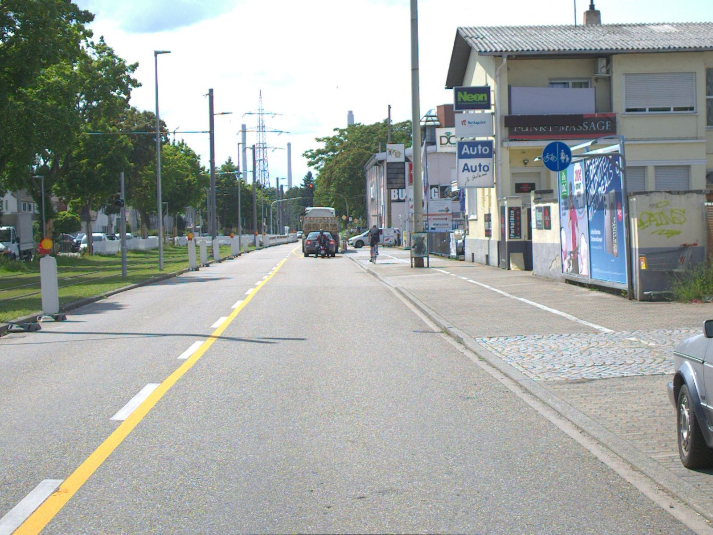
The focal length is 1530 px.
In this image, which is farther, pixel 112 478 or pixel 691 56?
pixel 691 56

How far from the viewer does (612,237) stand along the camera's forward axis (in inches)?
1273

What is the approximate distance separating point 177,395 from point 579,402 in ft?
11.9

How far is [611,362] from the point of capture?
55.3ft

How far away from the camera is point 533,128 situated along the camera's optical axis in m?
50.8

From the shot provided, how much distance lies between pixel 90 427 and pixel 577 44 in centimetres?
4067

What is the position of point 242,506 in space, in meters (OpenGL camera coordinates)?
(-0.64, -1.32, -8.51)

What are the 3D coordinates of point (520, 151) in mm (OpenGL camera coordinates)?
(5478, 3824, -50948)

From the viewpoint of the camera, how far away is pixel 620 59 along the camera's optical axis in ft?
169

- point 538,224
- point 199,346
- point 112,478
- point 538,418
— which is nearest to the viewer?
point 112,478

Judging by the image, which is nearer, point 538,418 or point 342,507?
point 342,507

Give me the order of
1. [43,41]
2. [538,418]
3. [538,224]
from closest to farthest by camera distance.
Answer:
[538,418] → [538,224] → [43,41]

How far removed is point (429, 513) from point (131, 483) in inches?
77.4

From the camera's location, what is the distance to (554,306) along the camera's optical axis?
26.4 meters

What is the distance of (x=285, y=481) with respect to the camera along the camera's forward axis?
369 inches

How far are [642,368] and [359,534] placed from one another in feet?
28.9

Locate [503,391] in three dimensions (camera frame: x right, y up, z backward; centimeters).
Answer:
(139, -117, -1454)

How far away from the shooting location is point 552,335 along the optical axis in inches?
814

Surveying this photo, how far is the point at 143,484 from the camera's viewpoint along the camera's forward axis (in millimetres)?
9206

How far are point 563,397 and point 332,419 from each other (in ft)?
8.64

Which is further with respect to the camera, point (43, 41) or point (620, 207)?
point (43, 41)

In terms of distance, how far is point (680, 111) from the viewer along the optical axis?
2011 inches

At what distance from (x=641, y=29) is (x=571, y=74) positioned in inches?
113
